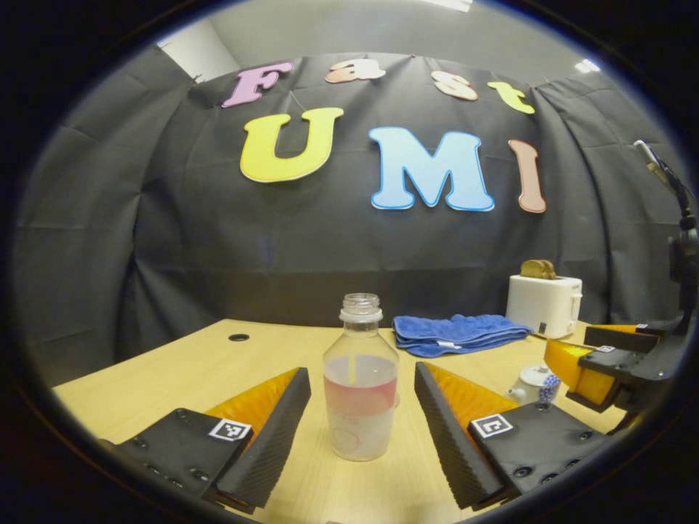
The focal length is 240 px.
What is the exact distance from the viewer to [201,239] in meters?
0.68

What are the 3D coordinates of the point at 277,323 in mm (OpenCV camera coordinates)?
(-233, 223, 698)

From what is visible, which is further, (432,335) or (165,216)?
(165,216)

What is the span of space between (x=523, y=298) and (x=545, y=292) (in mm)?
86

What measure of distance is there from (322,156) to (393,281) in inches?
19.10

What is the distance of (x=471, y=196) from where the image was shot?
61.9 centimetres

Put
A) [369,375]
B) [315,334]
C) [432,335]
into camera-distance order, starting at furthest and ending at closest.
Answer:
[315,334], [432,335], [369,375]

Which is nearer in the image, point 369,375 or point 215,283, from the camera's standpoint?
point 369,375

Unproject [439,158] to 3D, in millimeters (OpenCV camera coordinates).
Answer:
(279, -372, 625)

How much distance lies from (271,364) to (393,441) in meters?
0.32

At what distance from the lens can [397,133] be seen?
24.89 inches

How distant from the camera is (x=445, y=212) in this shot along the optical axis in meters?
0.63

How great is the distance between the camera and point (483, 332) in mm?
485

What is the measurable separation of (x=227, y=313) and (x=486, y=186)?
3.232 ft

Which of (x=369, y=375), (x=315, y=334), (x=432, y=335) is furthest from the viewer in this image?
(x=315, y=334)

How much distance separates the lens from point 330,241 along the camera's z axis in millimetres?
662

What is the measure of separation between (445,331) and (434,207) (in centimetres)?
39.6

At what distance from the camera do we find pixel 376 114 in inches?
25.48

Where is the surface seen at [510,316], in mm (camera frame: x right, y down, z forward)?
(504, 193, 587)

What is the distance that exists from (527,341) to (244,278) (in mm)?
857

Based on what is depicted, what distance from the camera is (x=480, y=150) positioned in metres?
0.63

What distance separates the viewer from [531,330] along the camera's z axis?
1.544 ft
